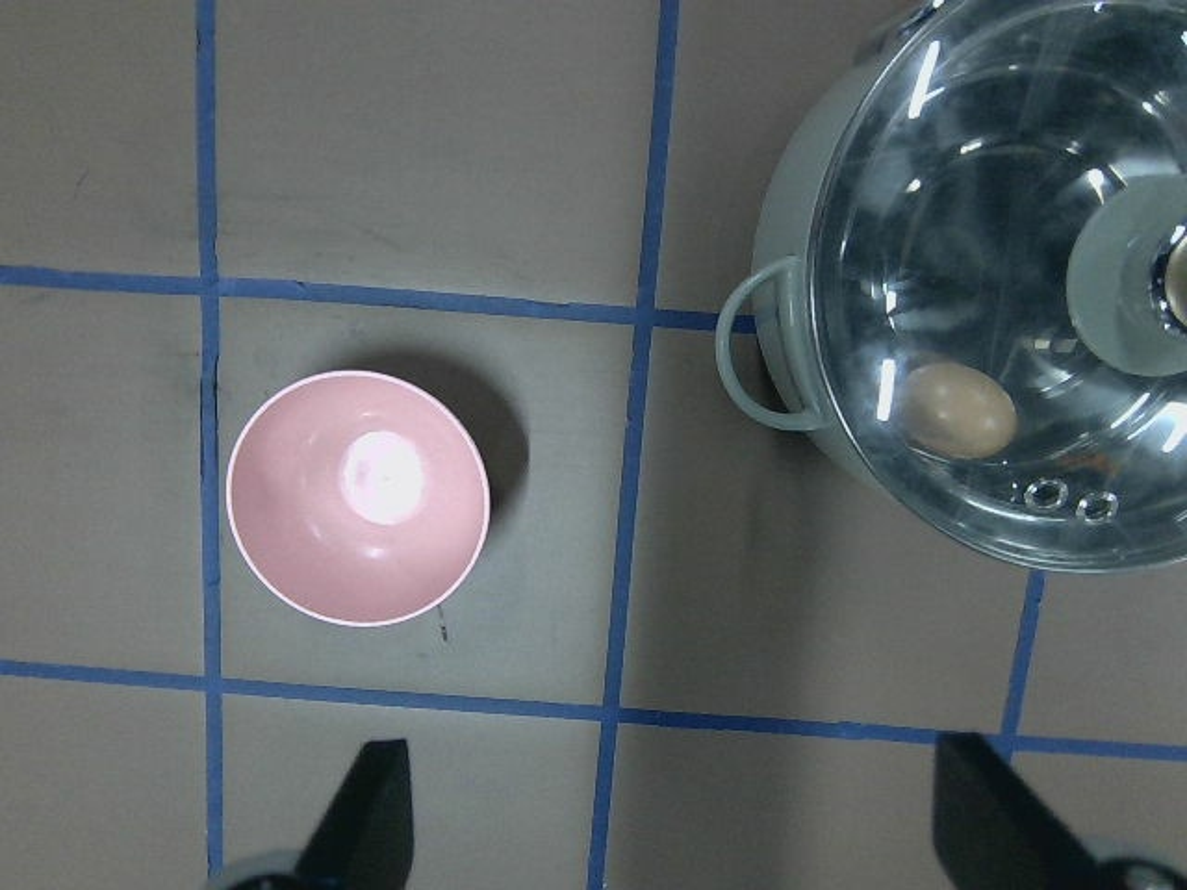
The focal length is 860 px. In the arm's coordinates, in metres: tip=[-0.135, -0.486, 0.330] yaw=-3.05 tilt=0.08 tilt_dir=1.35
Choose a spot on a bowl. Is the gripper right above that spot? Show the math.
Bowl: at (357, 477)
Where the gripper would land: (634, 446)
Gap right in the picture ≈ -0.155 m
Gap up in the picture ≈ -0.016 m
Picture right, in the arm's axes = (cos(yaw), sin(yaw)) = (cos(-3.05), sin(-3.05)) = (-0.996, -0.091)
Picture up, in the arm's axes = (-sin(yaw), cos(yaw)) = (0.091, -0.996)
Move = gap right × picture right + gap up × picture up = -0.155 × (-0.996, -0.091) + (-0.016) × (0.091, -0.996) = (0.153, 0.030) m
New position = tip + move = (-0.135, -0.486) + (0.153, 0.030) = (0.018, -0.456) m
Length of the move = √(0.153² + 0.030²) = 0.156 m
Lined up (within 0.02 m)? 0.156 ≥ 0.02, so no
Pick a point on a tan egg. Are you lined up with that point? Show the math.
Tan egg: at (957, 412)
Where the gripper would land: (634, 446)
Gap right in the picture ≈ 0.152 m
Gap up in the picture ≈ 0.028 m
Picture right, in the arm's axes = (cos(yaw), sin(yaw)) = (cos(-3.05), sin(-3.05)) = (-0.996, -0.091)
Picture up, in the arm's axes = (-sin(yaw), cos(yaw)) = (0.091, -0.996)
Move = gap right × picture right + gap up × picture up = 0.152 × (-0.996, -0.091) + 0.028 × (0.091, -0.996) = (-0.149, -0.042) m
New position = tip + move = (-0.135, -0.486) + (-0.149, -0.042) = (-0.284, -0.528) m
Length of the move = √((-0.149)² + (-0.042)²) = 0.155 m
Lined up (within 0.02 m)? 0.155 ≥ 0.02, so no
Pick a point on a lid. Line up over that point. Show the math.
Lid: at (998, 264)
Where the gripper would land: (634, 446)
Gap right in the picture ≈ 0.175 m
Gap up in the picture ≈ 0.097 m
Picture right, in the arm's axes = (cos(yaw), sin(yaw)) = (cos(-3.05), sin(-3.05)) = (-0.996, -0.091)
Picture up, in the arm's axes = (-sin(yaw), cos(yaw)) = (0.091, -0.996)
Move = gap right × picture right + gap up × picture up = 0.175 × (-0.996, -0.091) + 0.097 × (0.091, -0.996) = (-0.165, -0.113) m
New position = tip + move = (-0.135, -0.486) + (-0.165, -0.113) = (-0.300, -0.599) m
Length of the move = √((-0.165)² + (-0.113)²) = 0.200 m
Already lined up (within 0.02 m)? 0.200 ≥ 0.02, so no
